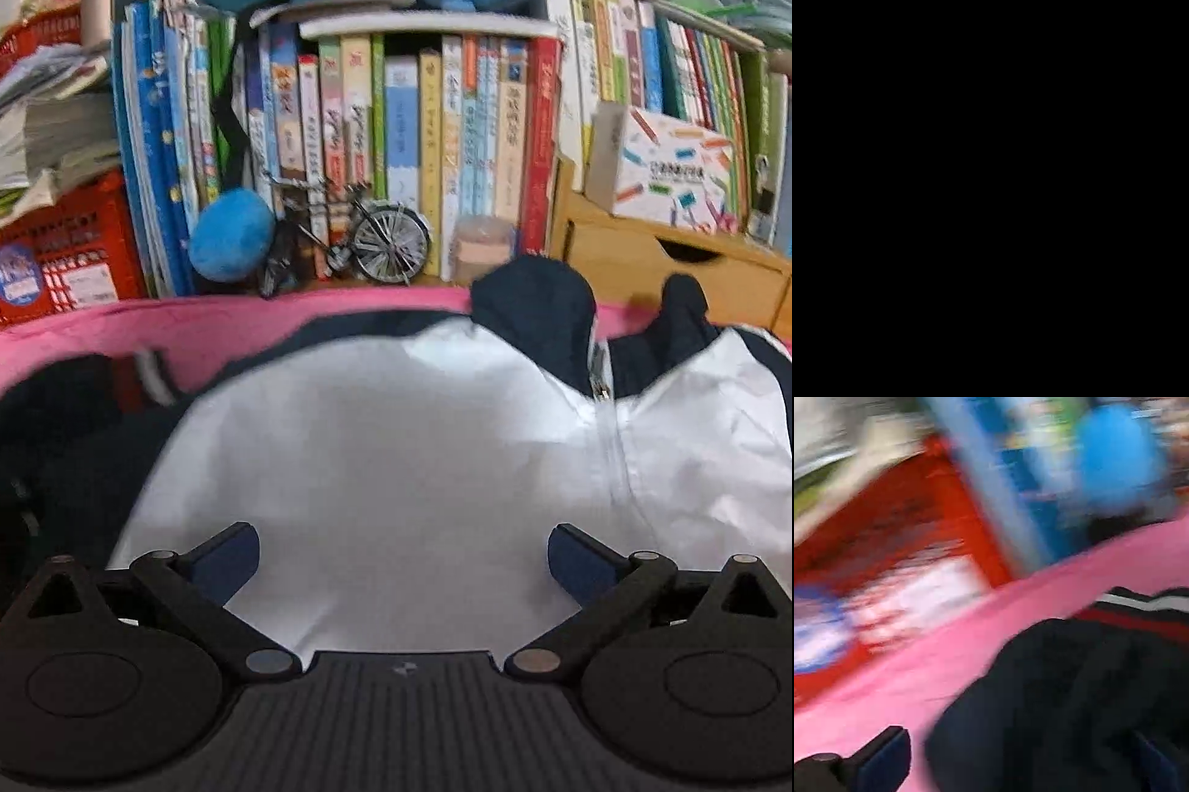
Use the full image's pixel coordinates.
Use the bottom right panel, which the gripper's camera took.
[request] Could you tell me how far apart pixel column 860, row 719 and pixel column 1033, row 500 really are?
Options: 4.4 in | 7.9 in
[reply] 7.9 in
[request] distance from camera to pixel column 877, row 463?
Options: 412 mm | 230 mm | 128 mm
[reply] 230 mm
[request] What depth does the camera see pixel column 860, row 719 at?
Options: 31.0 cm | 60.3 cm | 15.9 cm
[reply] 31.0 cm
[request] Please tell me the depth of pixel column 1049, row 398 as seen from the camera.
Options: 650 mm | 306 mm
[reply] 306 mm
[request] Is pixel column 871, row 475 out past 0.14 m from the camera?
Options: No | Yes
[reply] Yes
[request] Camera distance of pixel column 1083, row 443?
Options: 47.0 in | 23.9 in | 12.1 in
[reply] 12.1 in
